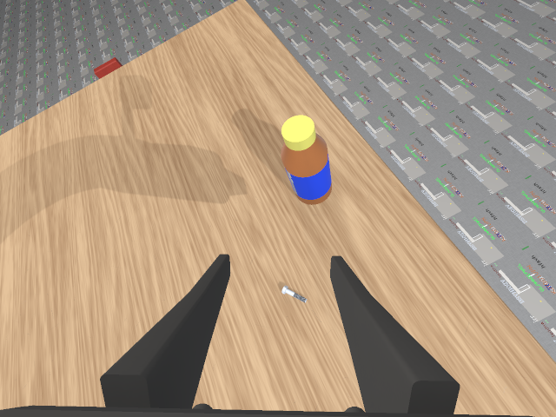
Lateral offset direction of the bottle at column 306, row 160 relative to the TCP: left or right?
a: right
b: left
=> a
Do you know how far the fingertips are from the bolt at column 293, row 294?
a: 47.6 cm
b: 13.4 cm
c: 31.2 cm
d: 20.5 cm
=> b
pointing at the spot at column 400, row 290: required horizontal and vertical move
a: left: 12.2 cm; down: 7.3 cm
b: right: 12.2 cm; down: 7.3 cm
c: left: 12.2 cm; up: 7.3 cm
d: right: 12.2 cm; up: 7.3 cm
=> b
